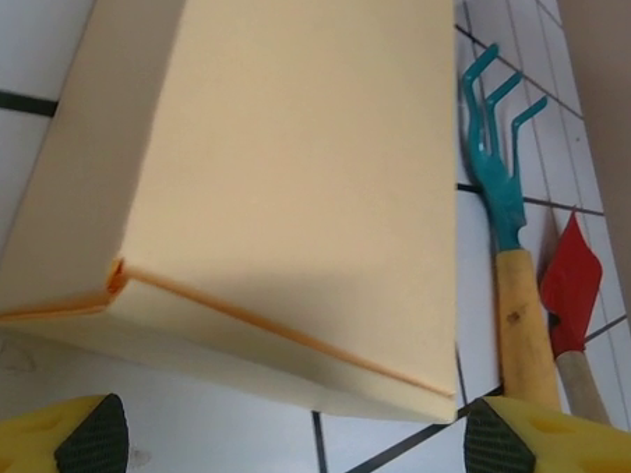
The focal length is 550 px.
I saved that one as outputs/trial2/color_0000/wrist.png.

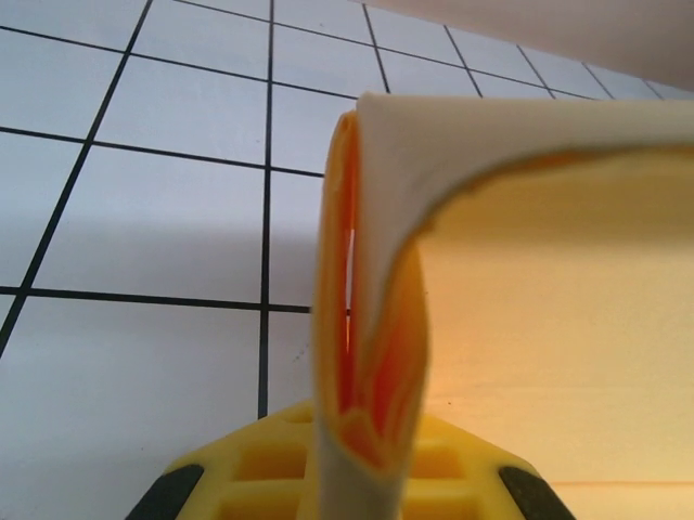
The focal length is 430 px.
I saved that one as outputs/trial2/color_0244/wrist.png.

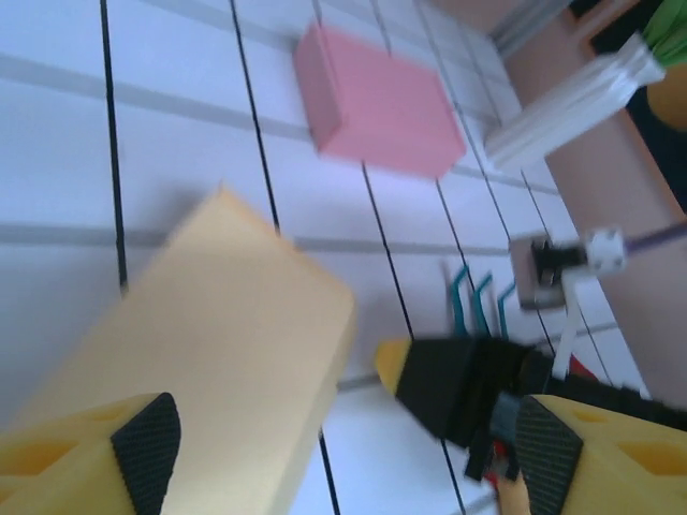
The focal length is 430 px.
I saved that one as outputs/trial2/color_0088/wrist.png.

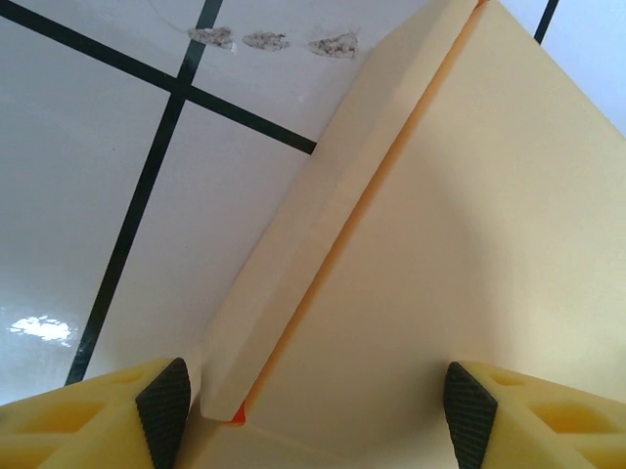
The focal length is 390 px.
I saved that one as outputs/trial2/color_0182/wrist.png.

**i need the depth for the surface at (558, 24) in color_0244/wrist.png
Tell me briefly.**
Looks like 53.9 centimeters.

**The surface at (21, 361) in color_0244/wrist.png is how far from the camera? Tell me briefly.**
Roughly 16.0 centimeters from the viewpoint.

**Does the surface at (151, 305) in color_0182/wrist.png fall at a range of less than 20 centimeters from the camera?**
yes

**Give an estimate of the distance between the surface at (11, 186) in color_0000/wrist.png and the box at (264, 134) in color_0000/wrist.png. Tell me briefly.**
Best guess: 5.0 centimeters.

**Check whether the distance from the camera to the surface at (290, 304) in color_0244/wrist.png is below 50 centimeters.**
yes

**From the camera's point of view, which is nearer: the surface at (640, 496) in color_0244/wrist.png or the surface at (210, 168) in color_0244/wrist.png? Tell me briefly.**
The surface at (640, 496) in color_0244/wrist.png, it seems.

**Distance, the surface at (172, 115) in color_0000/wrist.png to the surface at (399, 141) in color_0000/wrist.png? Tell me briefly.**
7.2 centimeters or so.

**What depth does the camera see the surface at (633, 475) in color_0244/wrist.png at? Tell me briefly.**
About 12.1 centimeters from the camera.

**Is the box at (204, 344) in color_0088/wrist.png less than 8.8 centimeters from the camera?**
no

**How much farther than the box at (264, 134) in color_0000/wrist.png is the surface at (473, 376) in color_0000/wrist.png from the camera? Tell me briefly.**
Something like 14.4 centimeters.

